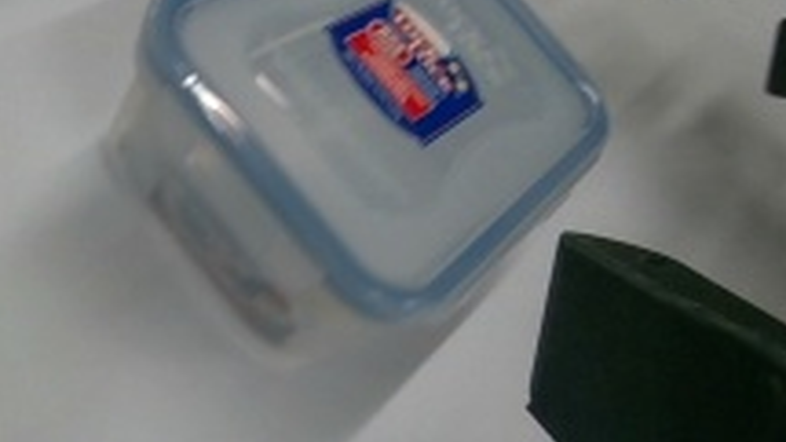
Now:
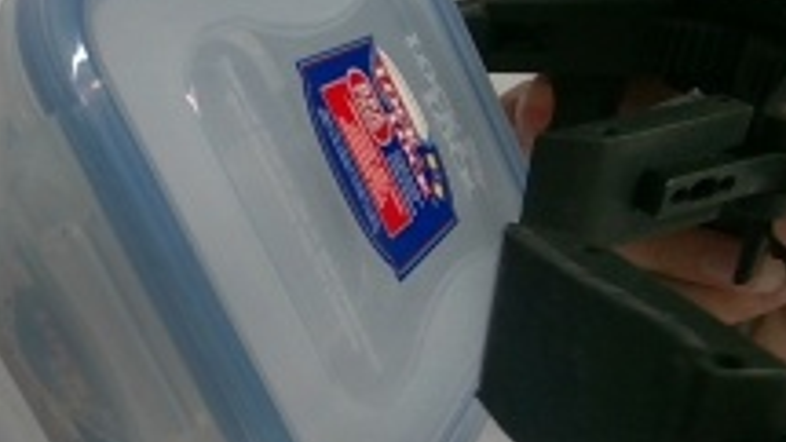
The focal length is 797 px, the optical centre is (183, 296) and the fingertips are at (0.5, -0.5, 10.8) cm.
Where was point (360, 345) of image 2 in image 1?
[390, 188]
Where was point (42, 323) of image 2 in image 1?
[196, 215]
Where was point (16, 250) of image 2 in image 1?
[172, 174]
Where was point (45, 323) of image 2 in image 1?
[198, 214]
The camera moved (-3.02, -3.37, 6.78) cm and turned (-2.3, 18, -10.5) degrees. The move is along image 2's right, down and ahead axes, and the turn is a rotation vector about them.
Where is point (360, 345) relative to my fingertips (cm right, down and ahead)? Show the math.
Same point in image 1: (390, 188)
Lens distortion: small
With the camera's turn undone = (390, 188) rotated by (2.3, -18, 10.5) degrees = (155, 175)
Shift in x = 155 - 360 = -205 px
Pixels from centre = 155 - 183 = -28 px
Depth = (focal length * move right - pixels from centre * move ahead) / shift = (797 * (-3.02) - (-28) * 6.78) / (-205) = (-2406.94 - (-189.84)) / (-205) = -2217.1 / (-205) = 10.8 cm
Right of the camera = (x - centre x) * depth / focal length = (360 - 183) * 10.8 / 797 = 2.4 cm
Down from the camera = (y - centre y) * depth / focal length = (345 - 296) * 10.8 / 797 = 0.7 cm
Offset = (right, down, depth) - fingertips = (2.4, 0.7, 10.8) - (0.5, -0.5, 10.8) = (1.9, 1.2, 0.0) cm
Between the fingers? maybe
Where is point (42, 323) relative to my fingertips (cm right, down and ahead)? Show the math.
Same point in image 1: (196, 215)
Lens distortion: small
With the camera's turn undone = (196, 215) rotated by (2.3, -18, 10.5) degrees = (-42, 158)
Shift in y = 158 - 323 = -165 px
Pixels from centre = 158 - 296 = -138 px
Depth = (focal length * move down - pixels from centre * move ahead) / shift = (797 * (-3.37) - (-138) * 6.78) / (-165) = (-2685.89 - (-935.64)) / (-165) = -1750.25 / (-165) = 10.6 cm
Right of the camera = (x - centre x) * depth / focal length = (42 - 183) * 10.6 / 797 = -1.9 cm
Down from the camera = (y - centre y) * depth / focal length = (323 - 296) * 10.6 / 797 = 0.4 cm
Offset = (right, down, depth) - fingertips = (-1.9, 0.4, 10.6) - (0.5, -0.5, 10.8) = (-2.4, 0.9, -0.2) cm
Between the fingers? maybe
